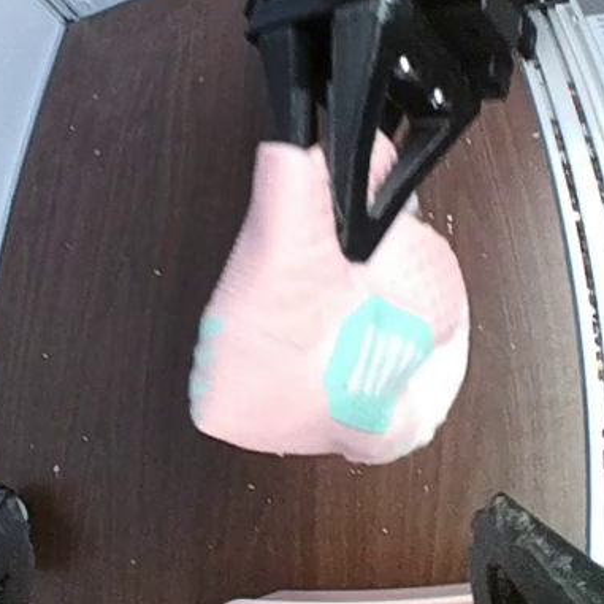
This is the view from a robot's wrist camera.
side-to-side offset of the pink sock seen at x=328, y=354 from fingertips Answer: right 0.9 inches
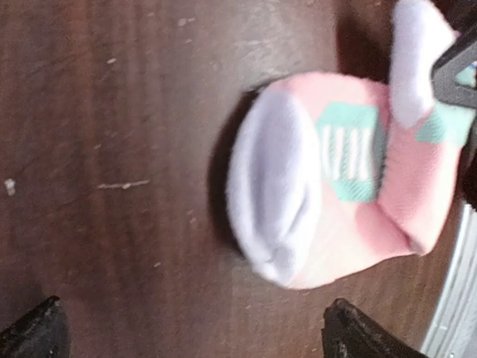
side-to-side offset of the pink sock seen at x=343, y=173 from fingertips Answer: right 2.5 inches
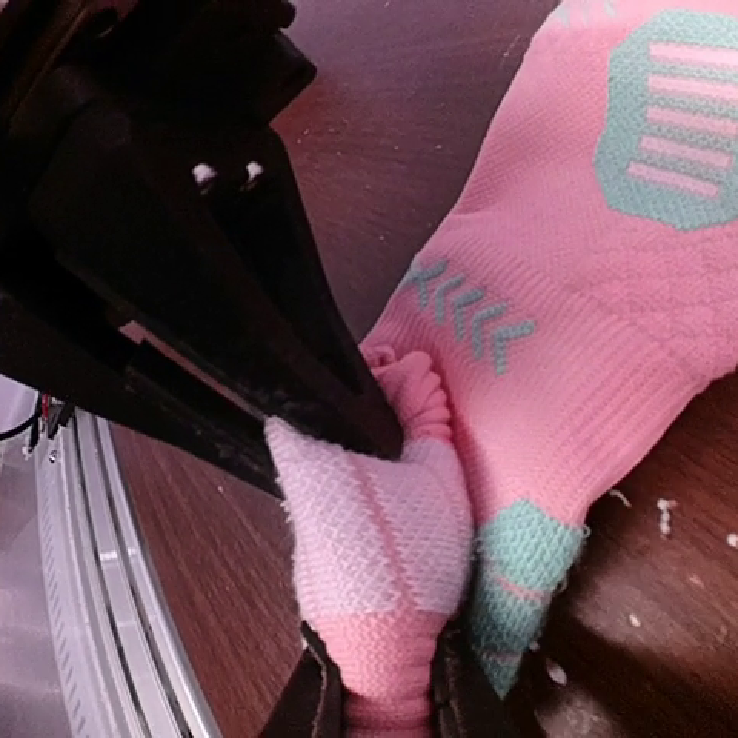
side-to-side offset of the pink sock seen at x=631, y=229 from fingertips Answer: right 1.7 inches
